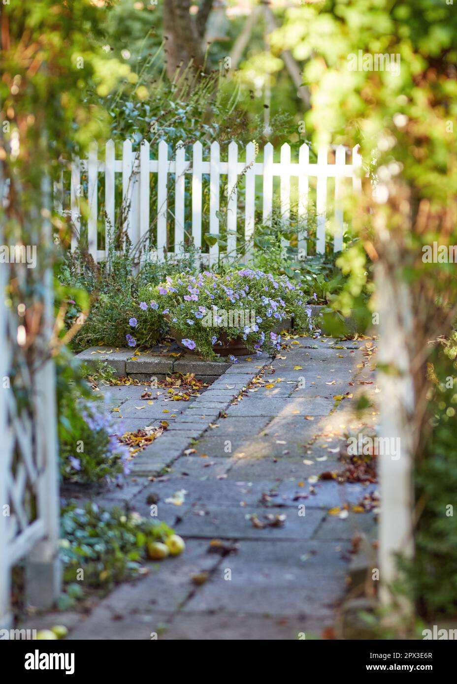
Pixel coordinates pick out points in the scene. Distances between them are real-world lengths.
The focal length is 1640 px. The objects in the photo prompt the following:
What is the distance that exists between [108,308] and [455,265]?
787cm

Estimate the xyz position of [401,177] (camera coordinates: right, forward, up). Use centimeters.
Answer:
(50, 470, 47)

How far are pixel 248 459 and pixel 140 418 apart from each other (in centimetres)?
214

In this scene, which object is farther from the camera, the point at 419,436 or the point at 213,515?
the point at 213,515

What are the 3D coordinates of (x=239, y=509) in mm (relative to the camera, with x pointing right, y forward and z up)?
(43, 6699, -684)

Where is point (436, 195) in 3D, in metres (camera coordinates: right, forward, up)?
(0.57, 4.48, 0.40)

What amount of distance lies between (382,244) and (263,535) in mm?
1808

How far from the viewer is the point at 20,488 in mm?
5141

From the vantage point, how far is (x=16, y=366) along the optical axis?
514 cm

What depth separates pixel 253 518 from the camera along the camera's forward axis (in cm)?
648

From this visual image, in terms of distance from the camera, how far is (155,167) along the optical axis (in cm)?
1524

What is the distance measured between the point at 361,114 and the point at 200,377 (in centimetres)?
697

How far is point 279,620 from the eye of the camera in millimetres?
4934

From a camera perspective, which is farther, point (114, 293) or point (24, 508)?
point (114, 293)

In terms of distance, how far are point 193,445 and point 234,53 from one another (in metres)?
34.1

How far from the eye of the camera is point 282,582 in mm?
5434

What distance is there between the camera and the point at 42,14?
4781 mm

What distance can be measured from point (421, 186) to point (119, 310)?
26.3 feet

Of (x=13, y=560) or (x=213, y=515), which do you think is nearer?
(x=13, y=560)

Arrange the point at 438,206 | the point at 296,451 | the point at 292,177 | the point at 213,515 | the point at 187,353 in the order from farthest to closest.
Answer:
the point at 292,177 > the point at 187,353 > the point at 296,451 > the point at 213,515 > the point at 438,206

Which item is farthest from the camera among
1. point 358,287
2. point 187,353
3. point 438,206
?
point 187,353

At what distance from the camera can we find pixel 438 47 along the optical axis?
461 cm

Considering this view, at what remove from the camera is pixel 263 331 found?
12.0 metres
